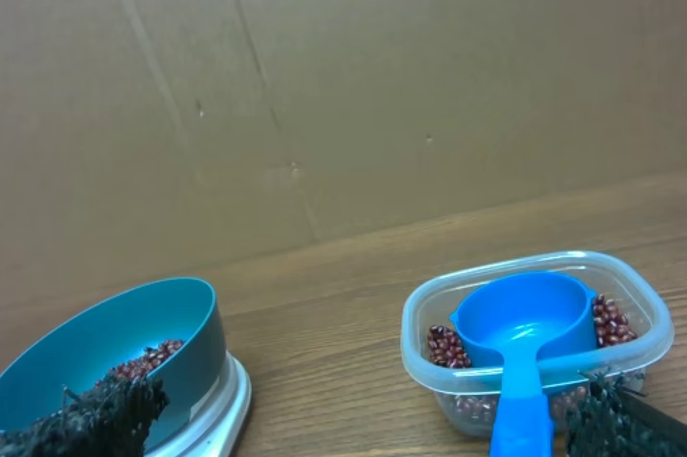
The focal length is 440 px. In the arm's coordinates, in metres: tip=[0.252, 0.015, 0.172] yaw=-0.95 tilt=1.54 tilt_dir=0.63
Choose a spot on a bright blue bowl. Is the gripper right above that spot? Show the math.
Bright blue bowl: at (165, 310)
Where the gripper would land: below the image
Offset right in the image ≈ -0.224 m
Offset up in the image ≈ 0.266 m
Image right, in the arm's axes = (cos(yaw), sin(yaw)) = (cos(-0.95), sin(-0.95)) = (0.582, -0.813)
Image up, in the arm's axes = (-sin(yaw), cos(yaw)) = (0.813, 0.582)
Move = offset right × image right + offset up × image up = -0.224 × (0.582, -0.813) + 0.266 × (0.813, 0.582) = (0.086, 0.337) m
New position = tip + move = (0.252, 0.015) + (0.086, 0.337) = (0.338, 0.352) m
Distance to move = √(0.086² + 0.337²) = 0.348 m
Lined up (within 0.02 m)? 0.348 ≥ 0.02, so no
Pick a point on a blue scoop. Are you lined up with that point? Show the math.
Blue scoop: at (524, 318)
Where the gripper would land: below the image
Offset right in the image ≈ 0.081 m
Offset up in the image ≈ 0.197 m
Image right, in the arm's axes = (cos(yaw), sin(yaw)) = (cos(-0.95), sin(-0.95)) = (0.582, -0.813)
Image up, in the arm's axes = (-sin(yaw), cos(yaw)) = (0.813, 0.582)
Move = offset right × image right + offset up × image up = 0.081 × (0.582, -0.813) + 0.197 × (0.813, 0.582) = (0.207, 0.049) m
New position = tip + move = (0.252, 0.015) + (0.207, 0.049) = (0.459, 0.064) m
Distance to move = √(0.207² + 0.049²) = 0.213 m
Lined up (within 0.02 m)? 0.213 ≥ 0.02, so no
